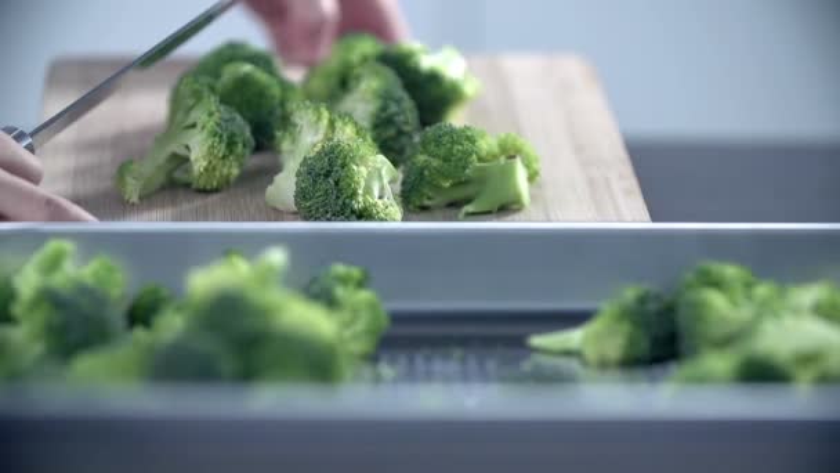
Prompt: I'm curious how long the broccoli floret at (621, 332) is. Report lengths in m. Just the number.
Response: 0.051

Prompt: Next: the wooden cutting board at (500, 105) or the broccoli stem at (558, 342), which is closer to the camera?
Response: broccoli stem

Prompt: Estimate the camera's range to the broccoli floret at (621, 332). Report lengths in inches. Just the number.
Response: 28.8

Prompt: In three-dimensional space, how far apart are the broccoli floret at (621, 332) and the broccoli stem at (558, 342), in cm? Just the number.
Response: 3.0

